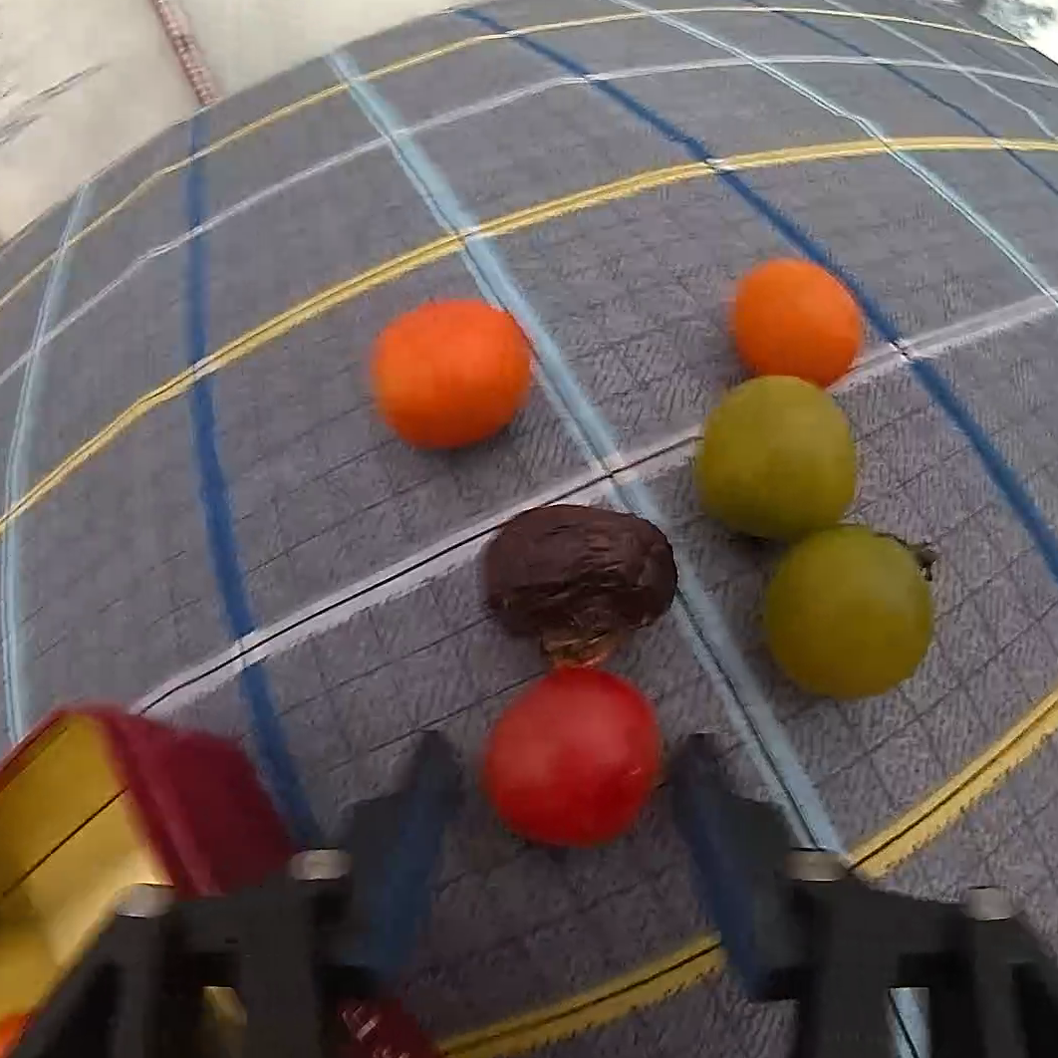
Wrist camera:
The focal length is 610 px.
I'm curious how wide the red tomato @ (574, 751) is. 3.1 centimeters
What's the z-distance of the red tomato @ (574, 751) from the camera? 10.2 centimeters
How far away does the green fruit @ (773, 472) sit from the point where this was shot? 11.7 centimeters
